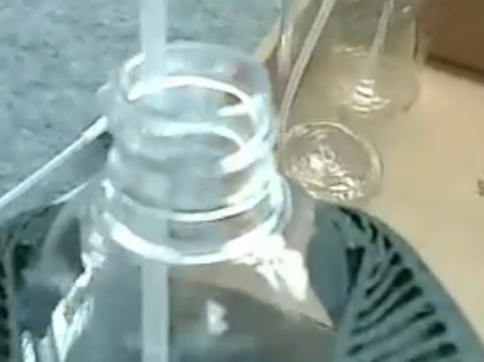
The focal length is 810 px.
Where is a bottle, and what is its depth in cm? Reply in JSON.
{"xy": [192, 199], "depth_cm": 10.4}
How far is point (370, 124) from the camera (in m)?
0.301
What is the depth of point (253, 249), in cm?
10.8
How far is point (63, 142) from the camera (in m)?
0.295
